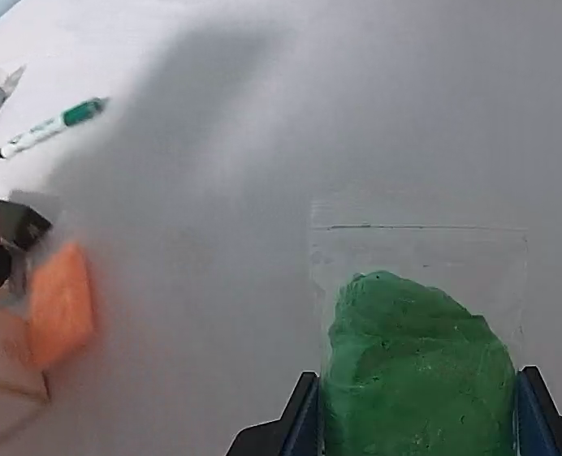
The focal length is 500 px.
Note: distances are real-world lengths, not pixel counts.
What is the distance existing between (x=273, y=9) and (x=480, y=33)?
0.136m

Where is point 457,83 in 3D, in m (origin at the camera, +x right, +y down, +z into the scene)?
(0.081, -0.071, 0.221)

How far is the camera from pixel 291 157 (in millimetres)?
237

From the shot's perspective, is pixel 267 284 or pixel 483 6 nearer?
pixel 267 284

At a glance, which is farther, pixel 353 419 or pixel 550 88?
pixel 550 88

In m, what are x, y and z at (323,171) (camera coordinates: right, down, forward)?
(0.019, -0.026, 0.226)

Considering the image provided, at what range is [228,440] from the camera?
0.188 meters

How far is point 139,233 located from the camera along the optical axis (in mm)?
255

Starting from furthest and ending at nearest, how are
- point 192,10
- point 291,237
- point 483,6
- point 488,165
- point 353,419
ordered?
1. point 192,10
2. point 483,6
3. point 291,237
4. point 488,165
5. point 353,419

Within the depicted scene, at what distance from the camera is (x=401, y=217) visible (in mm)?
200

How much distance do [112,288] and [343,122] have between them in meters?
0.142

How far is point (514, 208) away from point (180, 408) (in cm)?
16.3

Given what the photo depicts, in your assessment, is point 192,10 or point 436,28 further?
point 192,10

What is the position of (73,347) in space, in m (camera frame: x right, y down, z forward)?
(-0.113, 0.059, 0.242)

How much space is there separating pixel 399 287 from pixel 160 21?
12.42 inches

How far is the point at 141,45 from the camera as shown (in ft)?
1.125

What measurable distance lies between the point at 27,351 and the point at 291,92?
0.195 metres

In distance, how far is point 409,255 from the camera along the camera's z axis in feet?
0.406

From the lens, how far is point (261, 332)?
0.665ft

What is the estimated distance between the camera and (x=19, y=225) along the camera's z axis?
10.64 inches

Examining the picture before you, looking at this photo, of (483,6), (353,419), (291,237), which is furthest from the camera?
(483,6)

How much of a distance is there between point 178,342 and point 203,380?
0.022 meters

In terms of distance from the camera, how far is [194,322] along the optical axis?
21.8cm
